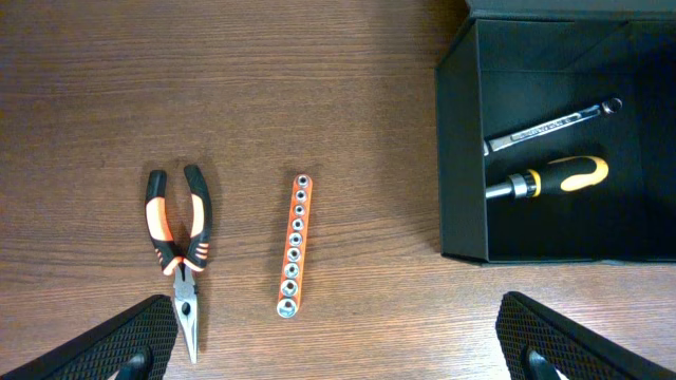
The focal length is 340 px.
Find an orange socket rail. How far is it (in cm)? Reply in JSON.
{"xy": [301, 194], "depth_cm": 30.0}
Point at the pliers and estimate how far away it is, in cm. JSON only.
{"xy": [176, 263], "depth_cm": 28.6}
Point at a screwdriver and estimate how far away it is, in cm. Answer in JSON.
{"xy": [571, 173], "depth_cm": 29.1}
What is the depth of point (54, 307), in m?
0.293
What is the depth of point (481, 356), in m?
0.301
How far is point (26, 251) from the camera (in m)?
0.297
